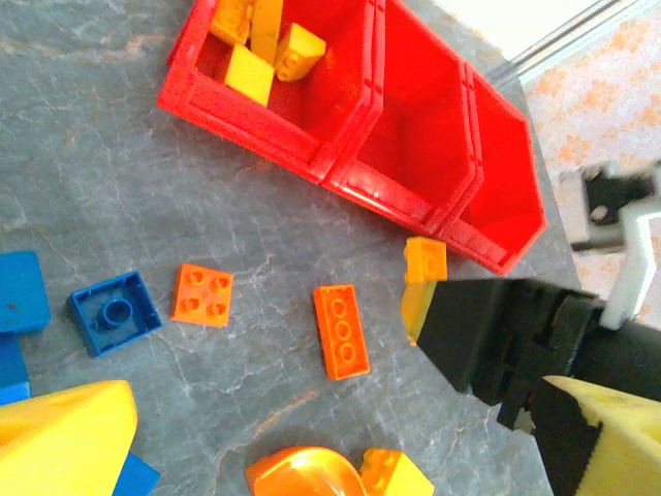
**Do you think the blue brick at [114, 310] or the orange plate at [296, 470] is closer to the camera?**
the blue brick

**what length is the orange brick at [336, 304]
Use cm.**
6.5 cm

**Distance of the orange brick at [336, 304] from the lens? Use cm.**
29.8 cm

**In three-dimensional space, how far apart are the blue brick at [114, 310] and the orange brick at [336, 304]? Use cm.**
15.0 cm

